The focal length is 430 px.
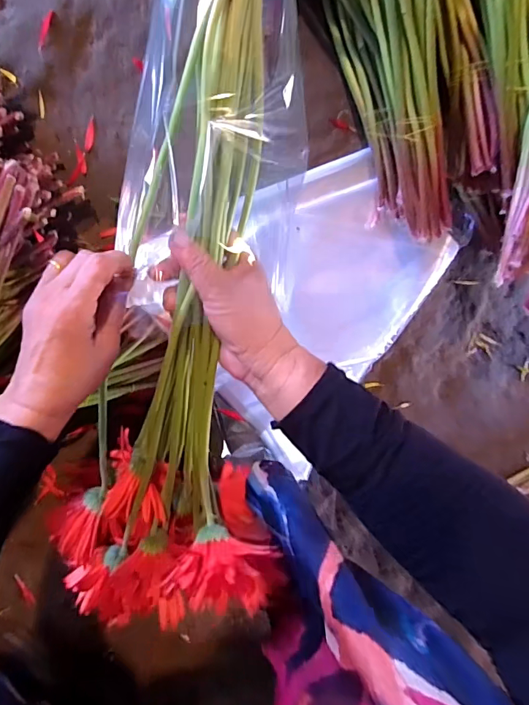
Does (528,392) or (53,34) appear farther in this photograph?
(528,392)

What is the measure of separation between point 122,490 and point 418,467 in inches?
8.65

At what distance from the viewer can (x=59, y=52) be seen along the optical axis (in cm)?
38.4

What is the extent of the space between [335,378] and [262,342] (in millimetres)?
53

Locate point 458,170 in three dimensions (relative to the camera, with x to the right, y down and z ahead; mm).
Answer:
(178, -183, 435)

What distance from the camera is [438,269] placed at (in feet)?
1.71

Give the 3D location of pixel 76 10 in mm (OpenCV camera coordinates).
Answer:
(-199, -364, 379)

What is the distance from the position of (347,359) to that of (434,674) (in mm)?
324

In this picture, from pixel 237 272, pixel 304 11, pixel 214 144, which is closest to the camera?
pixel 214 144

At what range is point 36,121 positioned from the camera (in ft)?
1.31

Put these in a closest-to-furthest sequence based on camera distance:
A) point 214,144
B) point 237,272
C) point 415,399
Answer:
point 214,144 < point 237,272 < point 415,399

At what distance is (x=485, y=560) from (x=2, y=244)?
35.8 cm

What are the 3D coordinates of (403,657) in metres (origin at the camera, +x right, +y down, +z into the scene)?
(0.058, 0.136, 0.239)

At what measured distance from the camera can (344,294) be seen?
1.693 feet

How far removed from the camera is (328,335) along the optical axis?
0.52 meters

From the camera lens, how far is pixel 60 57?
386mm

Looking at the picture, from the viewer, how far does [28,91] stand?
39.1cm

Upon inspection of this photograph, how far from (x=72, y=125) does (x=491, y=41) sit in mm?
403

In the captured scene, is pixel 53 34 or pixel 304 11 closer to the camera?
pixel 53 34

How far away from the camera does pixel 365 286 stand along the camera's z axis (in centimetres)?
52.1

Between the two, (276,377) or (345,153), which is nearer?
(276,377)

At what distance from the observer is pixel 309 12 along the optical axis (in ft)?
1.40

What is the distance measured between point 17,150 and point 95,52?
0.447 ft
